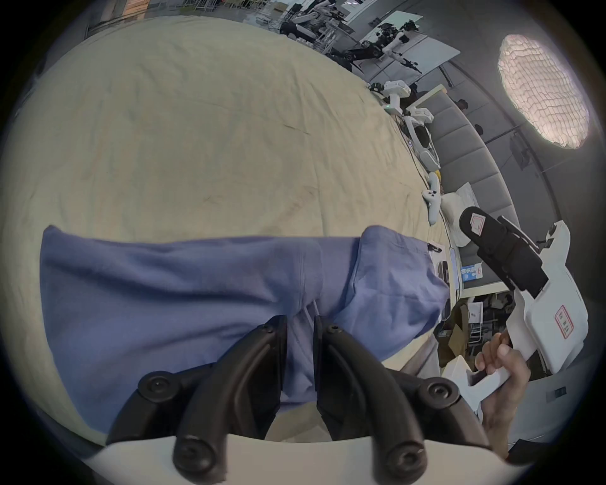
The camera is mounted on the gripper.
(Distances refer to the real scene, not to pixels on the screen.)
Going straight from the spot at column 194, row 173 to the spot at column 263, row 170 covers 6.7 centimetres.
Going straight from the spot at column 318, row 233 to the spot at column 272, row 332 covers 11.9 centimetres.
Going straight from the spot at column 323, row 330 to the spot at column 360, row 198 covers 20.8 centimetres.
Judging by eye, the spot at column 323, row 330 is 8.6 centimetres from the camera.
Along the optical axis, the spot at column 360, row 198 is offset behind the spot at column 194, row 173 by 11.9 centimetres.
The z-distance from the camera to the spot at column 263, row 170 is 16.7 centimetres.
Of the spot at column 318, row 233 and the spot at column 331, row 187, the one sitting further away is the spot at column 331, row 187.
